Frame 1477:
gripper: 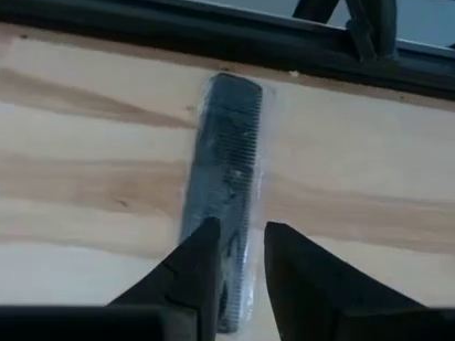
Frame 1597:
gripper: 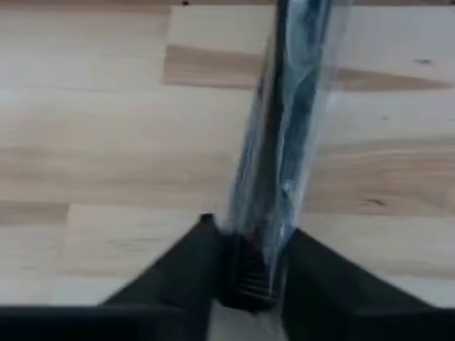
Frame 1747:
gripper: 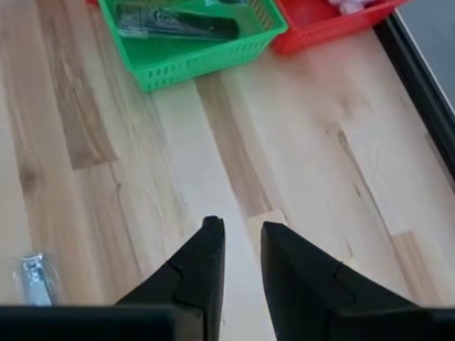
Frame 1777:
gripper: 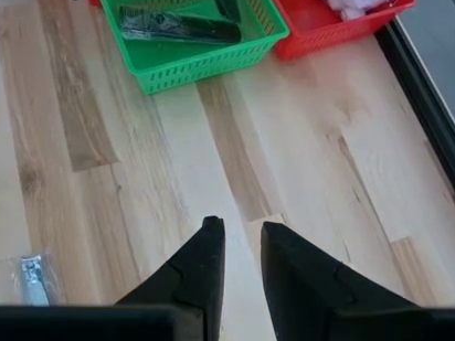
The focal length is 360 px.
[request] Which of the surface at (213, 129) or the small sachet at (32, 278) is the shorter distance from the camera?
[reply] The small sachet at (32, 278), I think.
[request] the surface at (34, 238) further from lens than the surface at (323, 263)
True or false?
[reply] true
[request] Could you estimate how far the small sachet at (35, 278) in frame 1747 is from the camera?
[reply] The small sachet at (35, 278) in frame 1747 sits about 10.7 inches away.
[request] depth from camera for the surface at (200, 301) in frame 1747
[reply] Approximately 2.3 inches.
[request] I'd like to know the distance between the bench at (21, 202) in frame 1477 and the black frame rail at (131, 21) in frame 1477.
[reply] Around 4.3 inches.
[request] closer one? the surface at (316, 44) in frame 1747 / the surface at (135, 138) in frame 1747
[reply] I'd say the surface at (135, 138) in frame 1747.
